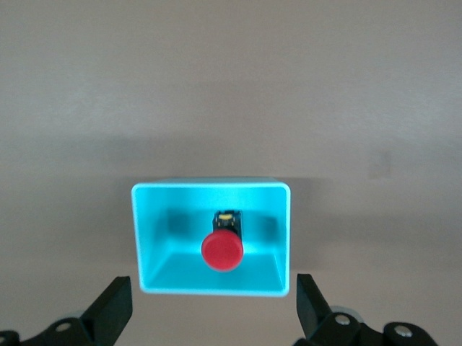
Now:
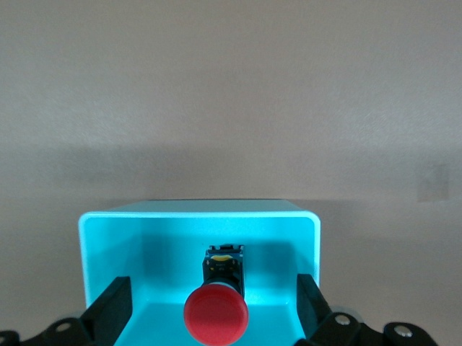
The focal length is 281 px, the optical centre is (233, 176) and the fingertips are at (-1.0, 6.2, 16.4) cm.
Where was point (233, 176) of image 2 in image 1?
[234, 159]
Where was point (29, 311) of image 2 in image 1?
[83, 260]
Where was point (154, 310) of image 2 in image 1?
[176, 257]
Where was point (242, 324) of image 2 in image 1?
[239, 256]
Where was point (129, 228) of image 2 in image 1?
[160, 197]
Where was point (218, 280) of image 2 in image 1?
[224, 229]
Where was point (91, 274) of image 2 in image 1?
[139, 225]
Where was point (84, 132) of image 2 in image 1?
[123, 128]
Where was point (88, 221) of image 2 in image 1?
[136, 190]
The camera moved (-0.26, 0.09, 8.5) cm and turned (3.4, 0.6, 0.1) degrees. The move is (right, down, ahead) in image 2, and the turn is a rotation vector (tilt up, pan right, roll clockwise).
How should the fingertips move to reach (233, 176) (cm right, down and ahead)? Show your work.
Match in image 1: (234, 159)
Lens distortion: small
With the camera's turn undone = (234, 159) rotated by (-3.4, -0.6, -0.1) degrees = (231, 176)
Shift in x = 231 − 233 = -2 px, too small to triangulate
Depth by eye ≈ 23.0 cm
Right of the camera = (x − centre x) × depth ÷ focal length = (233 − 233) × 23.0 ÷ 281 = 0.0 cm
Down from the camera = (y − centre y) × depth ÷ focal length = (176 − 176) × 23.0 ÷ 281 = 0.0 cm
Offset = (right, down, depth) − fingertips = (0.0, 0.0, 23.0) − (-1.0, 6.2, 16.4) = (1.0, -6.2, 6.6) cm
Is that point where the fingertips would close? no
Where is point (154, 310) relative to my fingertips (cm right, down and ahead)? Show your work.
Match in image 1: (176, 257)
Lens distortion: small
With the camera's turn undone = (176, 257) rotated by (-3.4, -0.6, -0.1) degrees = (172, 276)
Shift in y = 276 − 310 = -34 px
Pixels from centre = 276 − 176 = 100 px
Depth = (focal length × move down − pixels from centre × move ahead) ÷ shift = (281 × 0.09 − 100 × 8.5) ÷ (-34) = (25.29 − 850) ÷ (-34) = -824.71 ÷ (-34) = 24.3 cm
Right of the camera = (x − centre x) × depth ÷ focal length = (154 − 233) × 24.3 ÷ 281 = -6.8 cm
Down from the camera = (y − centre y) × depth ÷ focal length = (310 − 176) × 24.3 ÷ 281 = 11.6 cm
Offset = (right, down, depth) − fingertips = (-6.8, 11.6, 24.3) − (-1.0, 6.2, 16.4) = (-5.8, 5.4, 7.9) cm
Is that point where the fingertips would close? no
